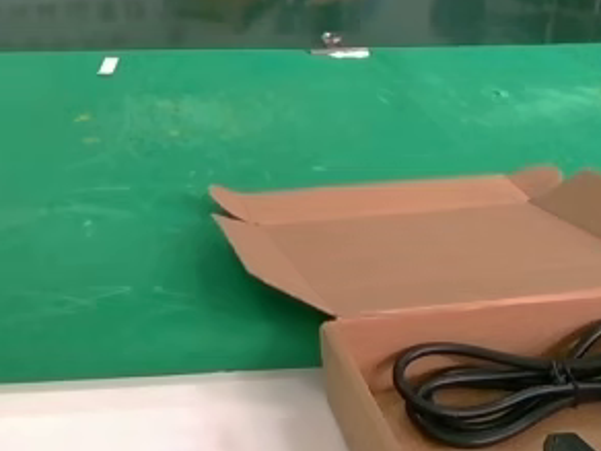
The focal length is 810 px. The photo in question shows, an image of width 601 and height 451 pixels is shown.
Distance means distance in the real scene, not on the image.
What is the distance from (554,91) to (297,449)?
2.052 feet

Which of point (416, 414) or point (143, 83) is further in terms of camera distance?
point (143, 83)

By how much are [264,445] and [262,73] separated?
573 mm

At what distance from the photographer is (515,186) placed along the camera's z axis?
28.12 inches

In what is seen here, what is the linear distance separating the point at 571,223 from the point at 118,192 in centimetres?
35.7

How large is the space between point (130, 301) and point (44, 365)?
0.261 ft

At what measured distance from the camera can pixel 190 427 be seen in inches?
17.56

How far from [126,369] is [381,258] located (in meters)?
0.207

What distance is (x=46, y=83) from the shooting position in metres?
0.866

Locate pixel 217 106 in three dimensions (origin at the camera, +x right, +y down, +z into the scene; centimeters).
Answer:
(-8.8, -12.5, 84.0)

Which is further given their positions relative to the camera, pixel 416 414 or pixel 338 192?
pixel 338 192

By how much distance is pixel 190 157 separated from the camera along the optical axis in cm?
73.7

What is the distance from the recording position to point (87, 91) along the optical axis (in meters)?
0.848

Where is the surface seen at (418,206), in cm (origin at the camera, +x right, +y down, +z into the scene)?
(9.4, -1.7, 67.9)

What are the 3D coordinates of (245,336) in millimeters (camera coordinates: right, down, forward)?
(-35, 68, 513)

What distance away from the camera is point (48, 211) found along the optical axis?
0.632m

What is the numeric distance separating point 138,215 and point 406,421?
0.285m

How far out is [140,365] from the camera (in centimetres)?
48.5

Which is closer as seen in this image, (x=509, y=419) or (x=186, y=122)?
(x=509, y=419)

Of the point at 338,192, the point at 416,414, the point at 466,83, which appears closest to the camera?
the point at 416,414

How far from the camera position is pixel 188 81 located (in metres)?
0.894

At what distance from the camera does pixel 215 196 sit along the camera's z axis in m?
0.649

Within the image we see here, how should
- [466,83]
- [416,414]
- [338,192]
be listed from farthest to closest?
[466,83], [338,192], [416,414]
